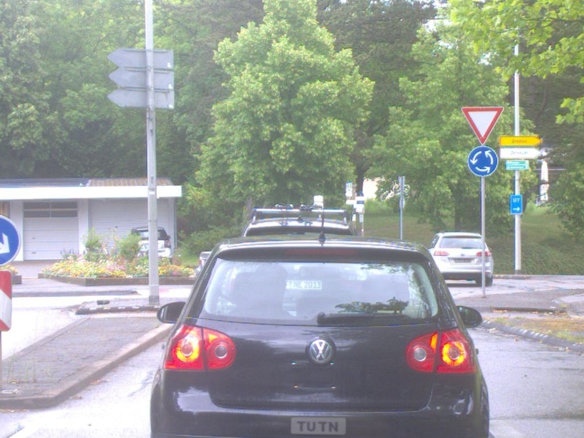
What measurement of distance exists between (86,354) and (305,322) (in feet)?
35.5

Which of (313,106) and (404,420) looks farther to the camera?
(313,106)

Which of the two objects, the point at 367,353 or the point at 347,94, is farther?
the point at 347,94

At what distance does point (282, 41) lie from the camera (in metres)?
74.6

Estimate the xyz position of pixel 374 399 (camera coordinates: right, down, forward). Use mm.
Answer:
(392, 849, 9210)

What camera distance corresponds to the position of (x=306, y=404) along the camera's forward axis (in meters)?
9.15

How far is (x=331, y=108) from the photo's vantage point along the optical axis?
72.3 m

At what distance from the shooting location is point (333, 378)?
9162 millimetres

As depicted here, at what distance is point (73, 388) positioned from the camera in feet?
54.4

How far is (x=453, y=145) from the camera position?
75204 mm

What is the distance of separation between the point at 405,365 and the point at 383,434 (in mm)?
418

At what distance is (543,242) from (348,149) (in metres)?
10.5

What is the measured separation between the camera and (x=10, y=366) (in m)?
21.2

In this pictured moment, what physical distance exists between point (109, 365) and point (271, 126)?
5243cm

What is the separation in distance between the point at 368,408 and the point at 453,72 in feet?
227

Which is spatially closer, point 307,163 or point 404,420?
point 404,420

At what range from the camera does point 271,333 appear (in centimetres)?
928

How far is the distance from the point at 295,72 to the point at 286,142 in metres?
2.94

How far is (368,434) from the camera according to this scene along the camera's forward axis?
29.9 feet

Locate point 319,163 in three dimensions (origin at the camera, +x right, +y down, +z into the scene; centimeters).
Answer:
(102, -207, 7260)

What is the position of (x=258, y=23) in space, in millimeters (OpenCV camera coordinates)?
(-1383, -7945, 79956)
